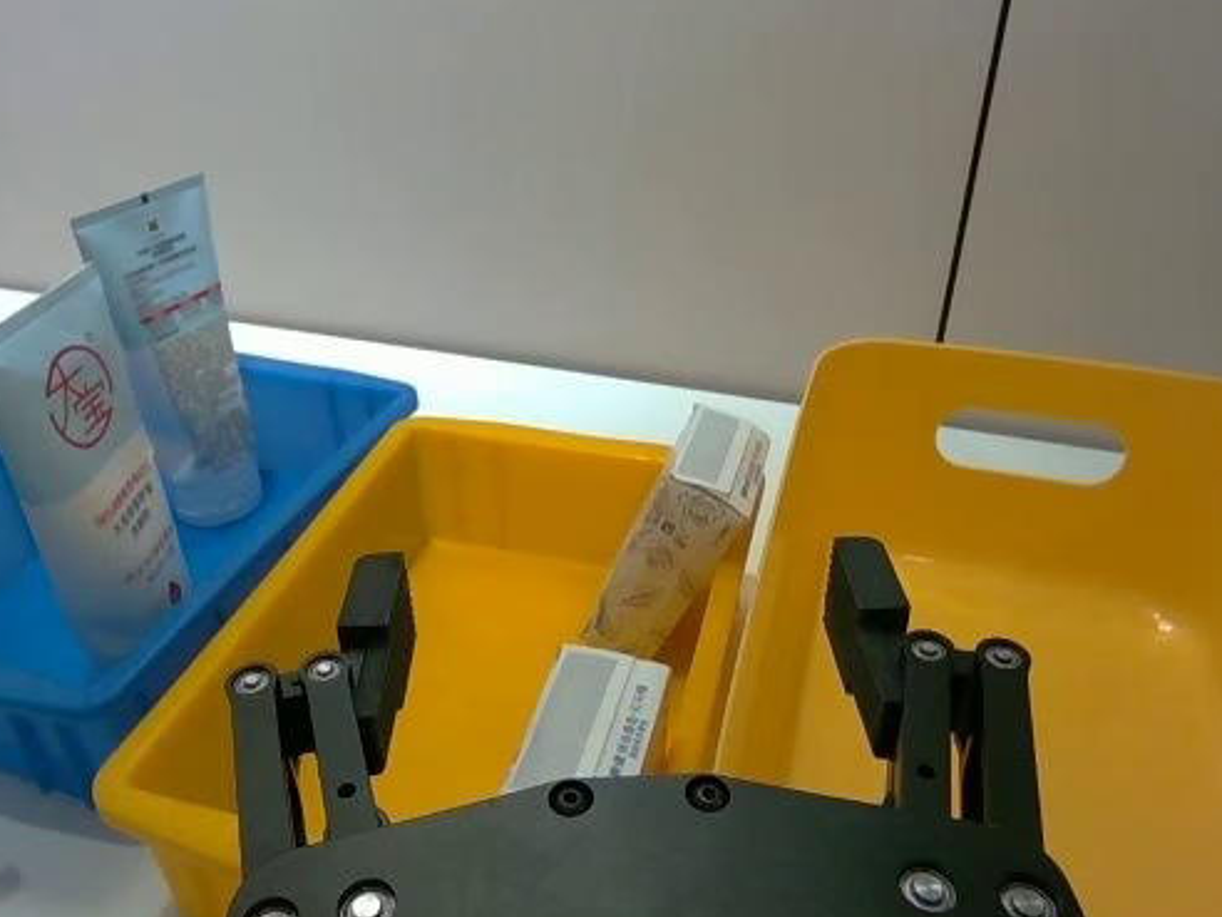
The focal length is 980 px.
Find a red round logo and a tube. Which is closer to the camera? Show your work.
Red round logo: pixel (75, 376), depth ≈ 33.9 cm
Tube: pixel (147, 244), depth ≈ 41.0 cm
Comparison: 33.9 < 41.0
Closer: red round logo
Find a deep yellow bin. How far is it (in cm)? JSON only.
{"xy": [1185, 595], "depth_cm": 43.2}
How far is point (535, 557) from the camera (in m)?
0.479
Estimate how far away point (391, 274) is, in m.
0.637
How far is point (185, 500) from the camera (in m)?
0.471
